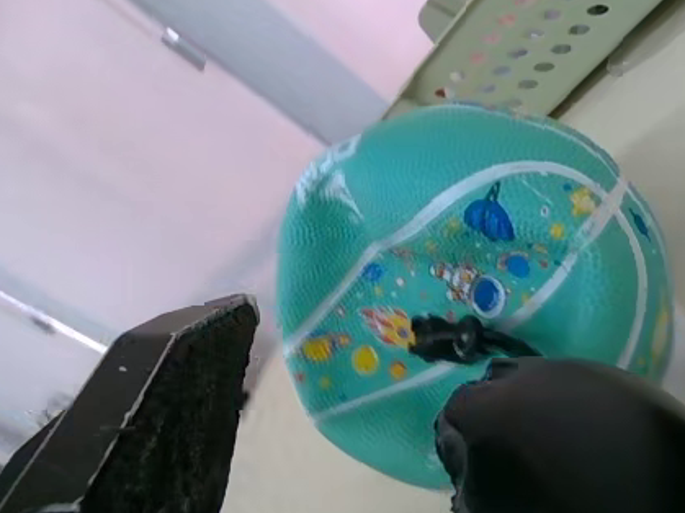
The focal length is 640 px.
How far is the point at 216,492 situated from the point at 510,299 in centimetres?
17.8

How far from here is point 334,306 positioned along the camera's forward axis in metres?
0.299

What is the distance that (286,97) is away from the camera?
1019 millimetres

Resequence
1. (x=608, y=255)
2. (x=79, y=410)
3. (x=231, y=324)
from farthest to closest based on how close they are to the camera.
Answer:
1. (x=608, y=255)
2. (x=231, y=324)
3. (x=79, y=410)

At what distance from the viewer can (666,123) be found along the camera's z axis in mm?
363

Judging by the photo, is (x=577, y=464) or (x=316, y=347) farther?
(x=316, y=347)

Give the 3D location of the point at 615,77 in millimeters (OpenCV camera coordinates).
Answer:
(198, -130, 443)

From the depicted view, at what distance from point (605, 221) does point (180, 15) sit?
0.919 m

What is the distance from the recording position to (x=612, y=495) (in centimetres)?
6.6

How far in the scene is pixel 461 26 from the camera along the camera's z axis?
455 millimetres

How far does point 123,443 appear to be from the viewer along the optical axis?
0.063 metres

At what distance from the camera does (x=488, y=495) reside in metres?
0.070

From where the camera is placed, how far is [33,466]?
0.061m

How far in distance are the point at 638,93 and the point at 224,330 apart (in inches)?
15.77

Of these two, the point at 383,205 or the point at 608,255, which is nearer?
the point at 608,255

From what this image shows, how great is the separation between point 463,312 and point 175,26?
88.7 centimetres

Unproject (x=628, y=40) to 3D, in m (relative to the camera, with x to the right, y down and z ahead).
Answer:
(0.209, -0.159, 0.446)

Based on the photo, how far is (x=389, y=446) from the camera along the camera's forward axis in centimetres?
26.8

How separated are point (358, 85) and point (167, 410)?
2.997ft

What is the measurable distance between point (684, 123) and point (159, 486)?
366 millimetres

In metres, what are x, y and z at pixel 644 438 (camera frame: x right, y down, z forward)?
(0.036, 0.022, 0.071)

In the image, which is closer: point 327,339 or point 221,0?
point 327,339

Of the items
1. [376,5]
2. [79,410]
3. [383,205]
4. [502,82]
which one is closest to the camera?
[79,410]
